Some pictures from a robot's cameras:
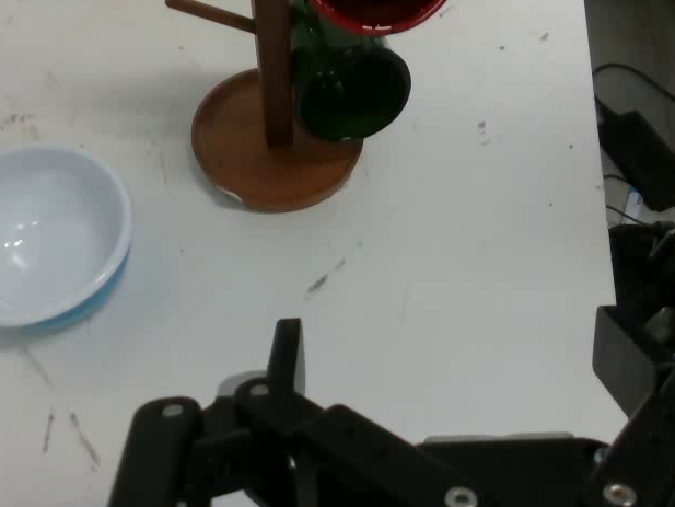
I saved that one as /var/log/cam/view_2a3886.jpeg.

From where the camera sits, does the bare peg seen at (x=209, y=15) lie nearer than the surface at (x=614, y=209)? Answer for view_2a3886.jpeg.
Yes
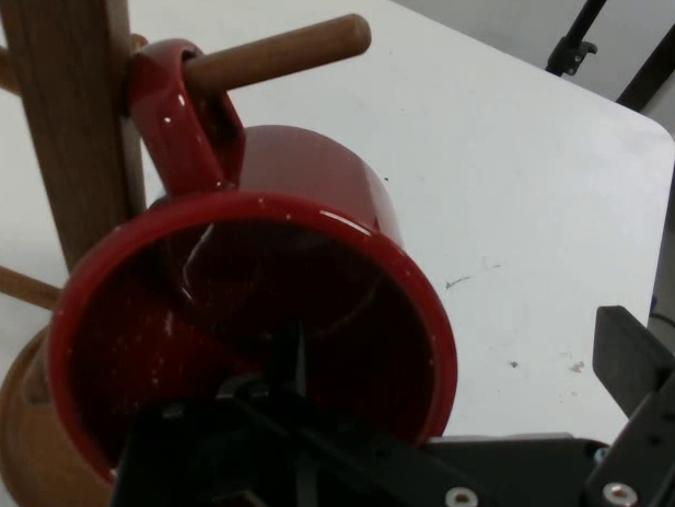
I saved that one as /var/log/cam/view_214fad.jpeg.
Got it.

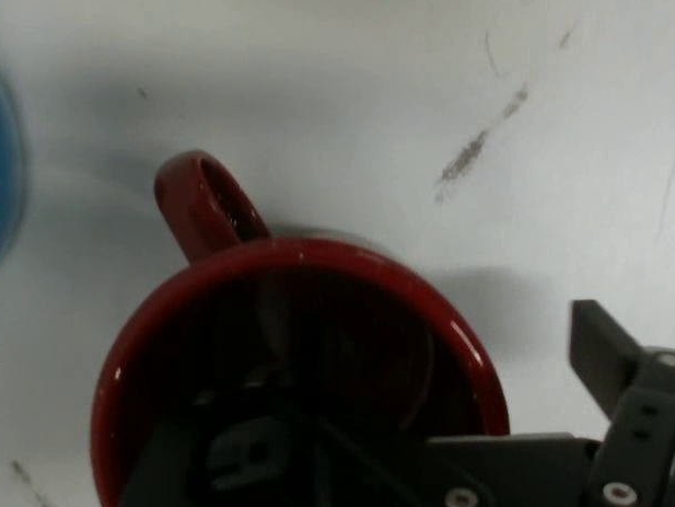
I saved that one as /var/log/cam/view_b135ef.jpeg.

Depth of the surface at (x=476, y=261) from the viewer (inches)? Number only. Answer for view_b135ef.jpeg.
9.6
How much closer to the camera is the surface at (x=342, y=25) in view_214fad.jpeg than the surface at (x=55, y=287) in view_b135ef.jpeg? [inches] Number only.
3.5
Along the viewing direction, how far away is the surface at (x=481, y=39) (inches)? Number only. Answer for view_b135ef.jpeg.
9.1
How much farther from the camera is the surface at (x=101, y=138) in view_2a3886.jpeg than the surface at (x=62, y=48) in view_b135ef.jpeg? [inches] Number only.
13.4
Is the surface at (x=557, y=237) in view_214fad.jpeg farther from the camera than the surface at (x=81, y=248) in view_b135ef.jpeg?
Yes
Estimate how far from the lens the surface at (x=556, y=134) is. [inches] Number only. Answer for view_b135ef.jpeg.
9.3
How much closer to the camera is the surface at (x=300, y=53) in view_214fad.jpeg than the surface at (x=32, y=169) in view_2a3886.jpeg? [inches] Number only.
13.3
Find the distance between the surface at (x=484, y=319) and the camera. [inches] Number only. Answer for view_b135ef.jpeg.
9.7
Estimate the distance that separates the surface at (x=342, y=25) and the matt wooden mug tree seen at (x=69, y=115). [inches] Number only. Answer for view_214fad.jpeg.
2.7
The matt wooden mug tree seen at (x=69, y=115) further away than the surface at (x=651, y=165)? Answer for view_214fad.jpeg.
No
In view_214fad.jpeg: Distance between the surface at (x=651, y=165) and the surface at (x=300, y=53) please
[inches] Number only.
20.3
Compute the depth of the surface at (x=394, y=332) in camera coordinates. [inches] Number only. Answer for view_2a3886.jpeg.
20.3
